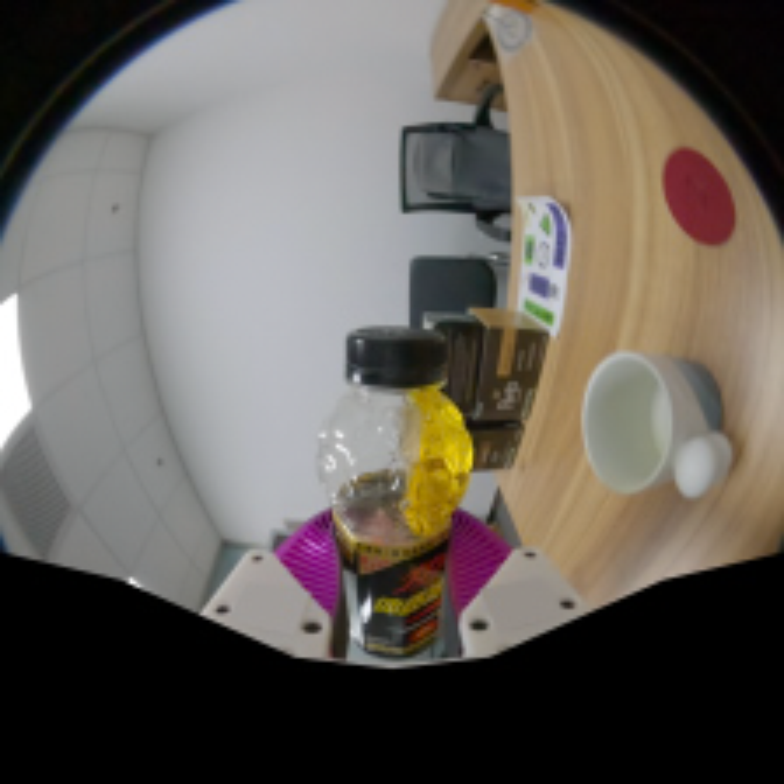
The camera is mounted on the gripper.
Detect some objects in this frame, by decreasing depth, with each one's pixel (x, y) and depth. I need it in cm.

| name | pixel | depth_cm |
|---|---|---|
| black office chair | [460, 285] | 126.1 |
| black office chair | [446, 166] | 85.9 |
| black cardboard box | [495, 446] | 48.3 |
| black cardboard box | [512, 351] | 39.4 |
| black cardboard box | [463, 334] | 39.2 |

